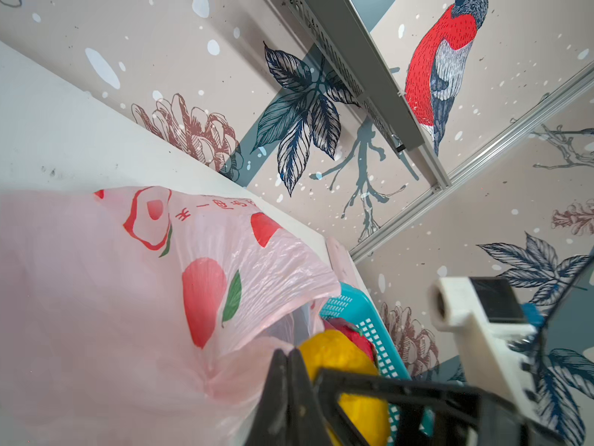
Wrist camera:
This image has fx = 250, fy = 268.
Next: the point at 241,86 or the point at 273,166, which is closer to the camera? the point at 241,86
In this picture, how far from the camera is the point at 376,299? roughly 949 millimetres
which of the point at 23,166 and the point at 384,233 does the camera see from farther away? the point at 384,233
